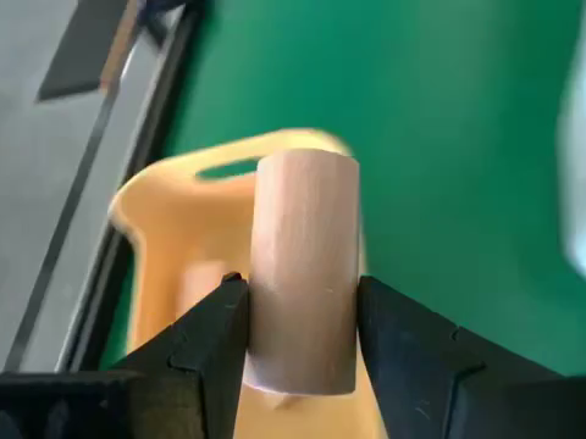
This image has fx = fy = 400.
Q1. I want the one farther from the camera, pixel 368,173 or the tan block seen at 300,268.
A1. pixel 368,173

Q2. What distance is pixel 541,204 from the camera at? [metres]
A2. 0.268 m

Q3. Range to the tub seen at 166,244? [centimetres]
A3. 28.2 cm

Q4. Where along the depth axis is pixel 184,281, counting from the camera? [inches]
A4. 11.3 in

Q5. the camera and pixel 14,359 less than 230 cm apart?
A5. yes

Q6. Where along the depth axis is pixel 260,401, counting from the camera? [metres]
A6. 0.261 m

